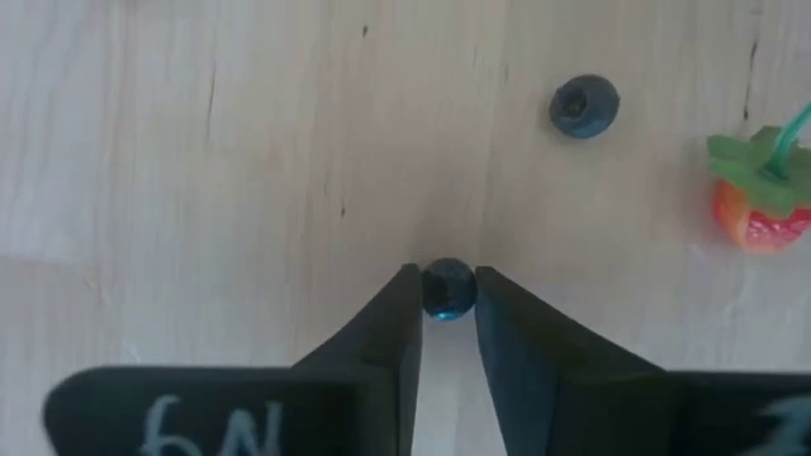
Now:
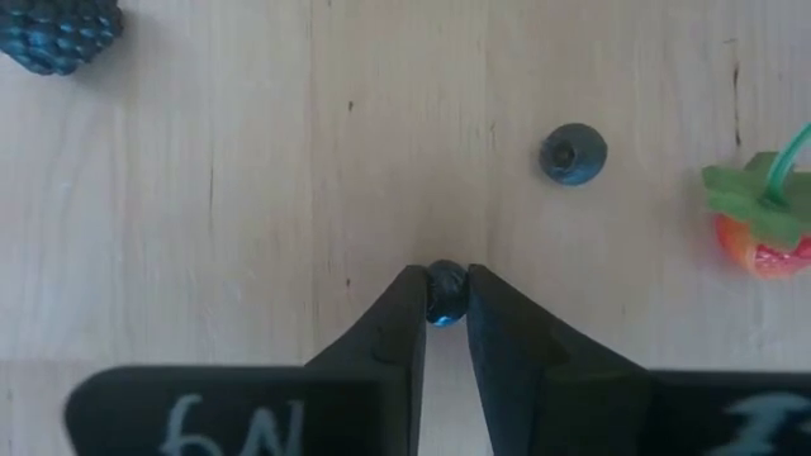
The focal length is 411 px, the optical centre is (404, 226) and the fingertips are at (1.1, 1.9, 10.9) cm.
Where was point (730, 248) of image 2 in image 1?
[724, 216]
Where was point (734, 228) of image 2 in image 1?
[732, 194]
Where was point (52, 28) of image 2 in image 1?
out of view
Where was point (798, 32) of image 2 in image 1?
out of view
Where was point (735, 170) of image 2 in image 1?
[740, 141]
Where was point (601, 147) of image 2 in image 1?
[613, 100]
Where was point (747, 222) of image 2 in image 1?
[745, 190]
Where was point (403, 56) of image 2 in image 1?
out of view
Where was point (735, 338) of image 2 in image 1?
[712, 307]
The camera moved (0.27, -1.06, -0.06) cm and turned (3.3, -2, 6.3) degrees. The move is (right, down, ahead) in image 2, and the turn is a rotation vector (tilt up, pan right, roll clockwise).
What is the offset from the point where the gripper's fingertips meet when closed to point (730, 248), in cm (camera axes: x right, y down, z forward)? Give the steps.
In image 1: (724, 216)
Lens distortion: small
Corrected for the turn = (724, 216) rotated by (-3.3, 2, -6.3) degrees = (745, 203)
Shift in y = 203 - 248 = -45 px
Pixels from centre = 203 - 226 = -23 px
Depth = (focal length * move down - pixels from centre * move ahead) / shift = (411 * (-1.06) - (-23) * (-0.06)) / (-45) = (-435.66 - 1.38) / (-45) = -437.04 / (-45) = 9.7 cm
Right of the camera = (x - centre x) * depth / focal length = (730 - 404) * 9.7 / 411 = 7.7 cm
Down from the camera = (y - centre y) * depth / focal length = (248 - 226) * 9.7 / 411 = 0.5 cm
Offset = (right, down, depth) - fingertips = (7.7, 0.5, 9.7) - (1.1, 1.9, 10.9) = (6.6, -1.4, -1.2) cm
Would closing now pinch that exact spot? no
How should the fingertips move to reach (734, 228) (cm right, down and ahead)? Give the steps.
In image 1: (732, 194)
Lens distortion: small
Corrected for the turn = (732, 194) rotated by (-3.3, 2, -6.3) degrees = (750, 180)
Shift in y = 180 - 228 = -48 px
Pixels from centre = 180 - 226 = -46 px
Depth = (focal length * move down - pixels from centre * move ahead) / shift = (411 * (-1.06) - (-46) * (-0.06)) / (-48) = (-435.66 - 2.76) / (-48) = -438.42 / (-48) = 9.1 cm
Right of the camera ~ 7.5 cm
Down from the camera ~ 0.1 cm
Offset = (right, down, depth) - fingertips = (7.5, 0.1, 9.1) - (1.1, 1.9, 10.9) = (6.4, -1.8, -1.8) cm
Would closing now pinch that exact spot? no
